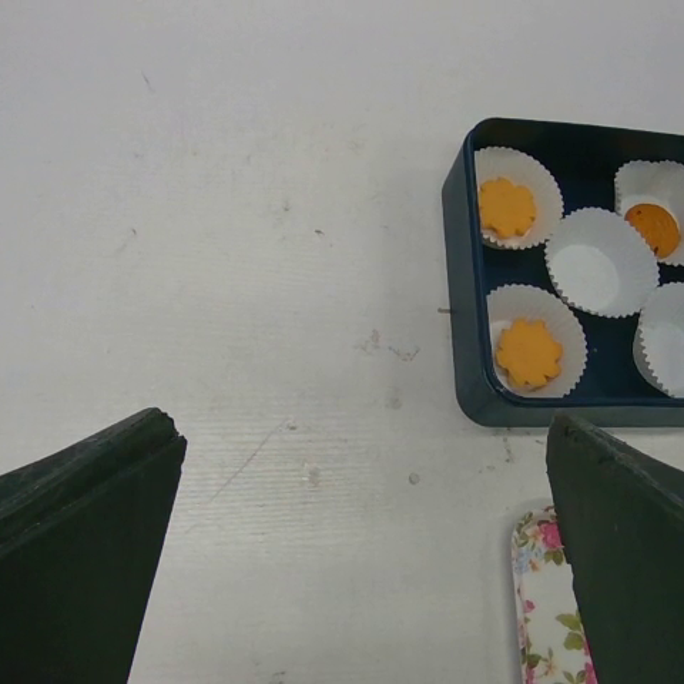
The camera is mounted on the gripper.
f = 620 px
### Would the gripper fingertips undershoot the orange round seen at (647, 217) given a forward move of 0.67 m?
no

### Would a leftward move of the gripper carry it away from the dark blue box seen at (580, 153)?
yes

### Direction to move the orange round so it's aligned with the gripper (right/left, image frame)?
left

